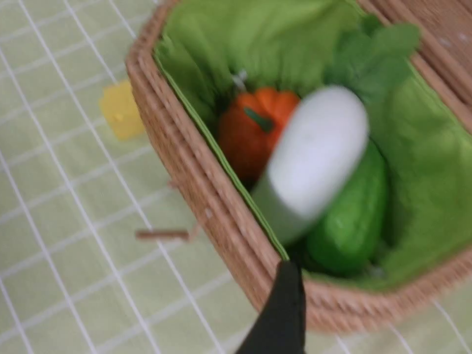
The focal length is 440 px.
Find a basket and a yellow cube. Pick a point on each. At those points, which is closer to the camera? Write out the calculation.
Basket: at (345, 309), depth ≈ 22.8 cm
Yellow cube: at (118, 104), depth ≈ 37.1 cm
Compare the depths: 22.8 < 37.1
Answer: basket
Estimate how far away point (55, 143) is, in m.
0.397
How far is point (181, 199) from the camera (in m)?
0.376
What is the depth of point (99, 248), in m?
0.360
